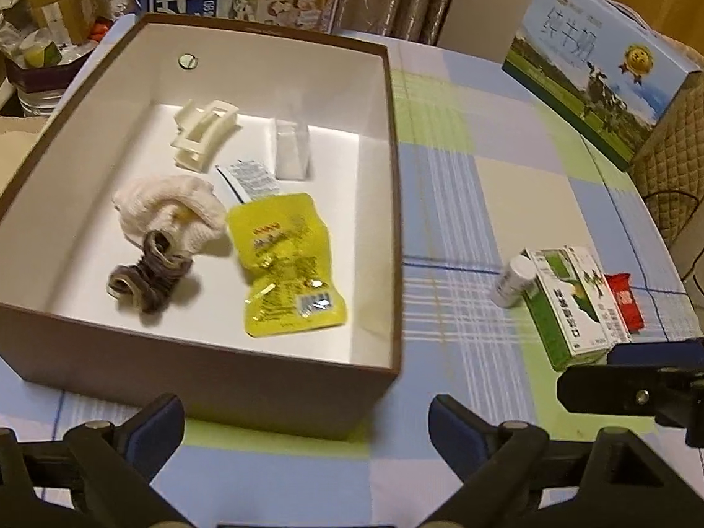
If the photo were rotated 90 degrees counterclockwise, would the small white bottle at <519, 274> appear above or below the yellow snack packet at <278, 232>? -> above
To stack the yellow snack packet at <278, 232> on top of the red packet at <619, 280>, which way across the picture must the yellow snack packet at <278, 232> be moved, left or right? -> right
